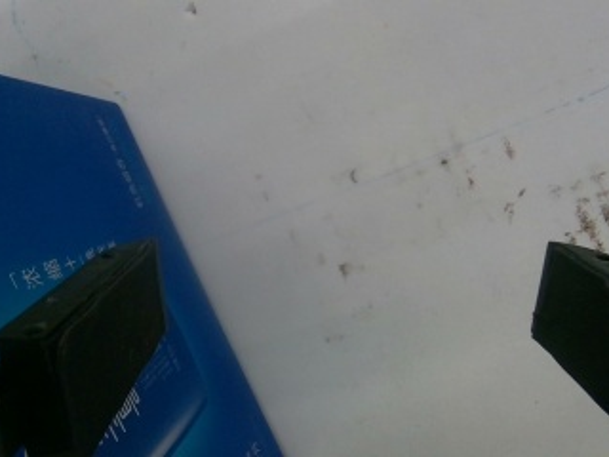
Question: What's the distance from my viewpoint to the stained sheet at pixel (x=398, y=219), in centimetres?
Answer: 21.9 centimetres

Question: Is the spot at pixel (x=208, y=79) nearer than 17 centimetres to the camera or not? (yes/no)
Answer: No

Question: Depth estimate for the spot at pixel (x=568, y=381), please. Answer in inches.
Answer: 8.8 inches

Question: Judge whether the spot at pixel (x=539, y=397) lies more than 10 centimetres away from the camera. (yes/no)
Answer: Yes

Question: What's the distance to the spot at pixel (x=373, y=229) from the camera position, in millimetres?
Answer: 221 millimetres

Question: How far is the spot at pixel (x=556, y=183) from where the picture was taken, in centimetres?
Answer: 20.5 centimetres

